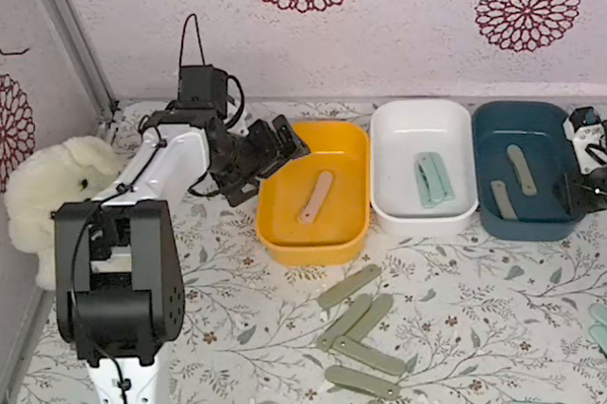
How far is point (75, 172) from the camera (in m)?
0.89
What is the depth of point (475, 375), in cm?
92.2
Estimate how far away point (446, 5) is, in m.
1.14
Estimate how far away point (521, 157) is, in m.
1.15
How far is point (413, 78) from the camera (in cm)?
125.3
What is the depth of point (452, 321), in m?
0.97
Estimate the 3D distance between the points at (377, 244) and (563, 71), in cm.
47.4
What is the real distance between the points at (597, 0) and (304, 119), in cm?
52.7
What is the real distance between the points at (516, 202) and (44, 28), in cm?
78.6
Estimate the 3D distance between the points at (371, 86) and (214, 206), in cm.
35.3
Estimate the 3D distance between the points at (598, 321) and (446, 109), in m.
0.41
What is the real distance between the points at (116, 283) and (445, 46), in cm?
74.1
